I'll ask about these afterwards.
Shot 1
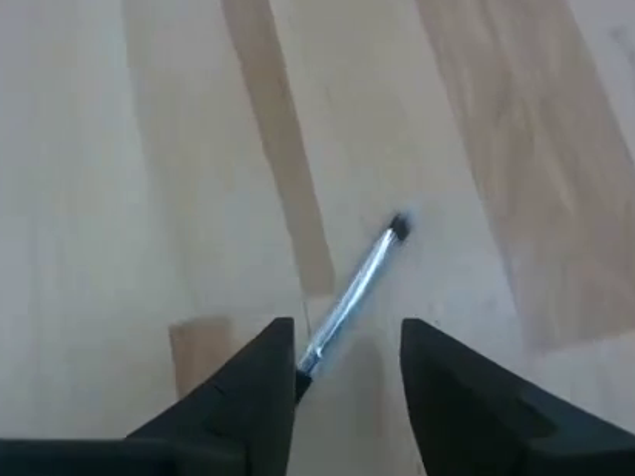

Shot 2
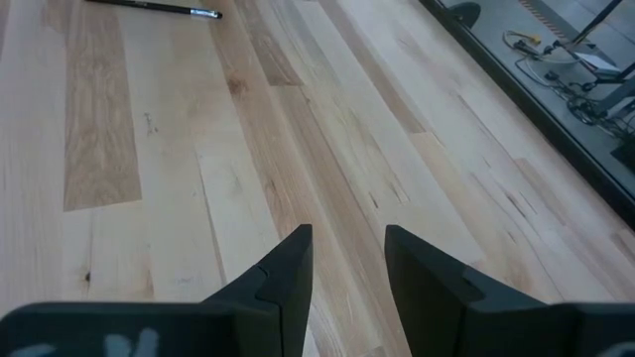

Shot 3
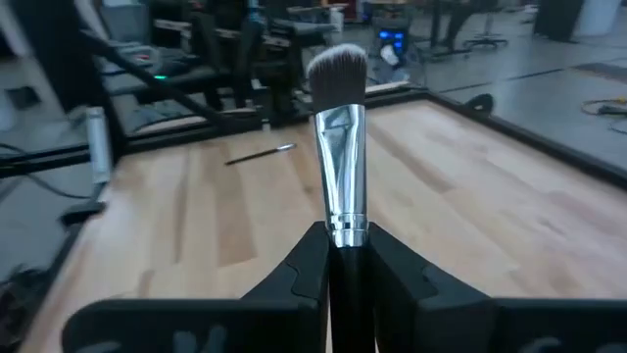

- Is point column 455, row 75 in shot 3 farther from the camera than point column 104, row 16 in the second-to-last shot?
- yes
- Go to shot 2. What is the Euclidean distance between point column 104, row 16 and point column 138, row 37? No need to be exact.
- about 5cm
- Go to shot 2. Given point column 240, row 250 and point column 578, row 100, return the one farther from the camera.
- point column 578, row 100
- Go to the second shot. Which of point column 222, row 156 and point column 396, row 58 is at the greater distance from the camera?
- point column 396, row 58
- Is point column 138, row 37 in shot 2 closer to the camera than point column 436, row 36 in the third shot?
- yes
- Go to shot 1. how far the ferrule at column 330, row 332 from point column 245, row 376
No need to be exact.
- about 5cm
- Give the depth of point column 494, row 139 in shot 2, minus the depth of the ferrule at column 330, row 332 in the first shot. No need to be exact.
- 28cm
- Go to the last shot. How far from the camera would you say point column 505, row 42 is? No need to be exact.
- about 514cm
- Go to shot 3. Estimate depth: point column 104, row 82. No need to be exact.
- about 60cm
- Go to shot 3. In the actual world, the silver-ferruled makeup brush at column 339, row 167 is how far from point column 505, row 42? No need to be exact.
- about 631cm
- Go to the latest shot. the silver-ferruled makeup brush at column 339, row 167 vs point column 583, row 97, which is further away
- point column 583, row 97
